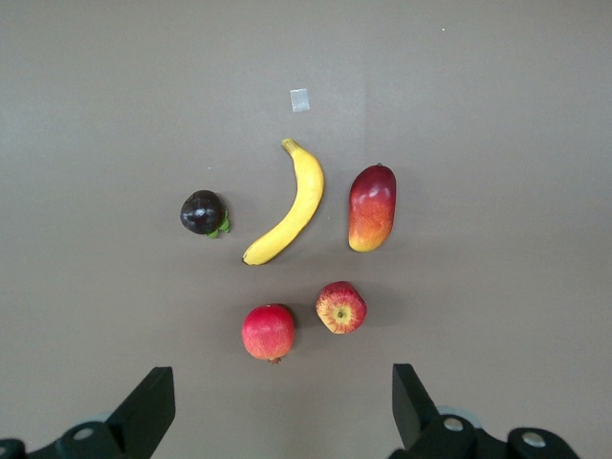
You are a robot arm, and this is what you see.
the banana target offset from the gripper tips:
left by 41 mm, then up by 17 mm, then forward by 363 mm
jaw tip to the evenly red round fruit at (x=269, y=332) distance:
365 mm
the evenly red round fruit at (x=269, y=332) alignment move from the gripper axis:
left by 46 mm, then down by 107 mm
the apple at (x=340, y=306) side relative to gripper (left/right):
right
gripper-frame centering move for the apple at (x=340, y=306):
right by 53 mm, then down by 68 mm
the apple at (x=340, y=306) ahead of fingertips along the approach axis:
340 mm
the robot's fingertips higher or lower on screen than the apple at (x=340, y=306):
lower
